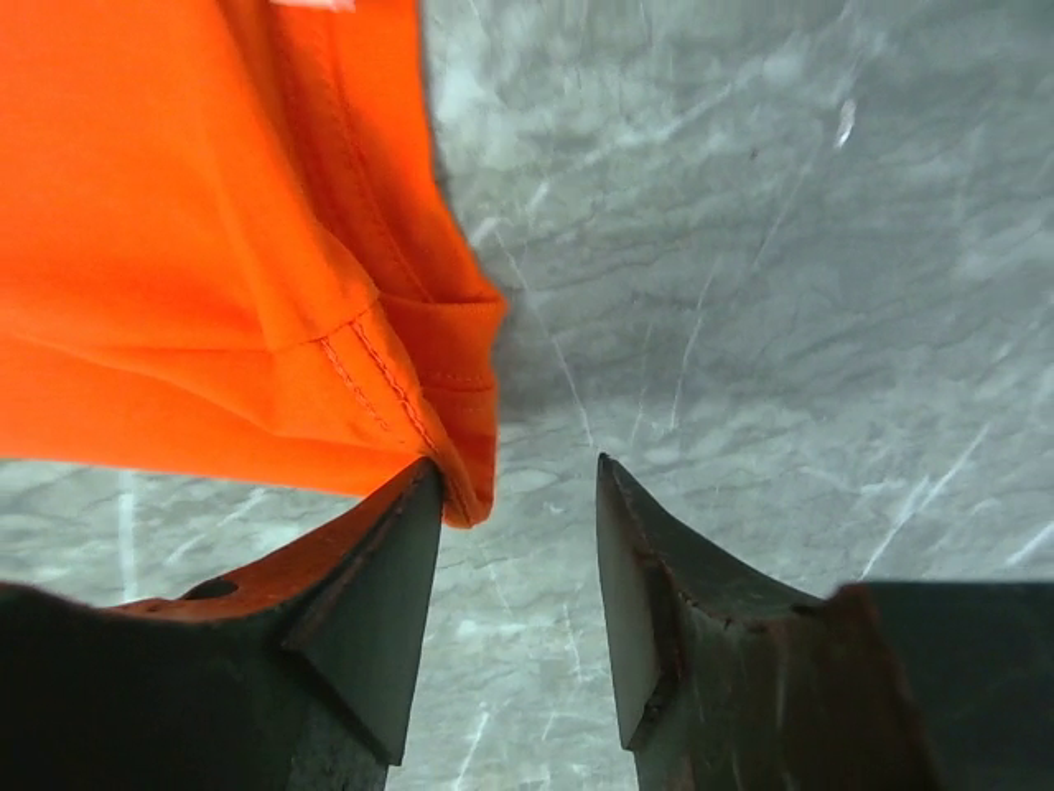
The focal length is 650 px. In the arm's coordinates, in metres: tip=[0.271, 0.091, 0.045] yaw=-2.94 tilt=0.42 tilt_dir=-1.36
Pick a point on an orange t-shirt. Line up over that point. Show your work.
Orange t-shirt: at (247, 295)
Going straight down, the gripper lands at: (522, 406)
Offset right in the image ≈ -0.065 m
Offset up in the image ≈ 0.035 m
Image right, in the arm's axes = (cos(yaw), sin(yaw)) = (cos(-2.94), sin(-2.94)) = (-0.980, -0.200)
Image up, in the arm's axes = (-sin(yaw), cos(yaw)) = (0.200, -0.980)
Move = offset right × image right + offset up × image up = -0.065 × (-0.980, -0.200) + 0.035 × (0.200, -0.980) = (0.071, -0.021) m
Goal = tip + move = (0.271, 0.091) + (0.071, -0.021) = (0.342, 0.070) m
Distance to move = √(0.071² + (-0.021)²) = 0.074 m
Lined up before the move (within 0.02 m)? 0.074 ≥ 0.02, so no
